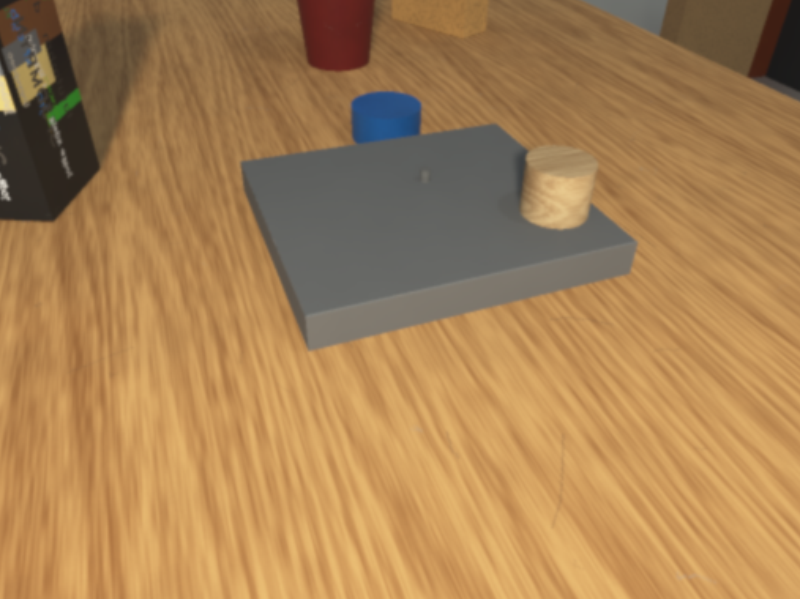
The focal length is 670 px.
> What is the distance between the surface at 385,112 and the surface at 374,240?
roughly 13 cm
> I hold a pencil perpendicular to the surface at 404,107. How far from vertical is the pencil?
roughly 1°
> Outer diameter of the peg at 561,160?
roughly 3 cm
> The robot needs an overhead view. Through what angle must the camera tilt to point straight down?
roughly 52°
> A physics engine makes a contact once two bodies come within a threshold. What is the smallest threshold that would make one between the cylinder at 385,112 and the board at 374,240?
roughly 2 cm
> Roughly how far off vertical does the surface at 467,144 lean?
roughly 90°
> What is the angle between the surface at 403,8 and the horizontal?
roughly 90°
